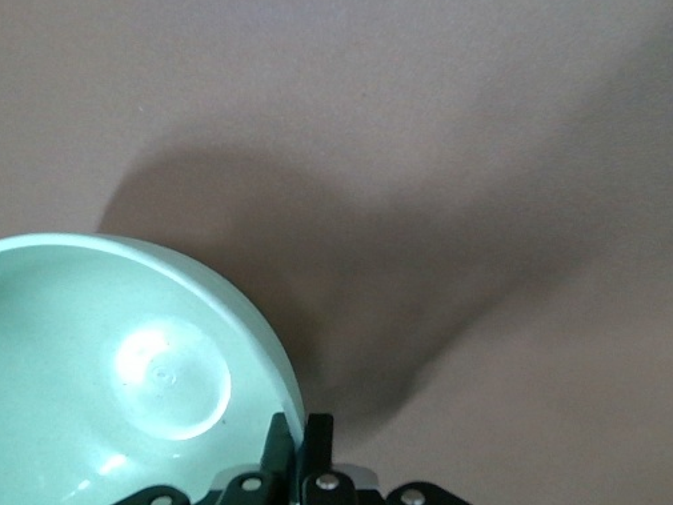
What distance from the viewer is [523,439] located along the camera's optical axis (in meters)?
0.189

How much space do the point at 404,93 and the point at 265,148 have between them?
0.049 metres

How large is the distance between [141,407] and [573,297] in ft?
0.527

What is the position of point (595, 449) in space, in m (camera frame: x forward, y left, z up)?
(0.185, -0.094, -0.071)

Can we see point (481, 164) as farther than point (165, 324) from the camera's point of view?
No

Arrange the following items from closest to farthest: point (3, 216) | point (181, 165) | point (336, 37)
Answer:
point (336, 37) → point (181, 165) → point (3, 216)

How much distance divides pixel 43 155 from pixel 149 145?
0.145 ft

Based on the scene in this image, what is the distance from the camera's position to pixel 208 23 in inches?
6.44

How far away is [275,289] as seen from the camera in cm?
18.9

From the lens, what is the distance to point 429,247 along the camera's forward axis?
17.3cm

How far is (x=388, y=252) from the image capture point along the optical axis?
6.95 inches

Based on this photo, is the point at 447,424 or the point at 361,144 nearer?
the point at 361,144

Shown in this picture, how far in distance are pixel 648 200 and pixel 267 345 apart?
0.122 metres

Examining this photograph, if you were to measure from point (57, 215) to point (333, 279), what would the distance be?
109mm

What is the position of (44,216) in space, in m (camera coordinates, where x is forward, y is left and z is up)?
(0.198, 0.113, 0.014)

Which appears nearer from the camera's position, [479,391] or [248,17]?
[248,17]

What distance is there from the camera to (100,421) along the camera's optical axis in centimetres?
19.5

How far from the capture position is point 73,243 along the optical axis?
13.3 cm

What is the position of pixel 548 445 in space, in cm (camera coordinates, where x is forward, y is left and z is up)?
(18.8, -7.8, -7.1)

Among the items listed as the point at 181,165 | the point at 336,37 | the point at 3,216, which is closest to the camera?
the point at 336,37

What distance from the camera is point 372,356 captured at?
190mm

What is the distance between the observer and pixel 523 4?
146mm

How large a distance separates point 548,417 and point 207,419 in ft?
0.413
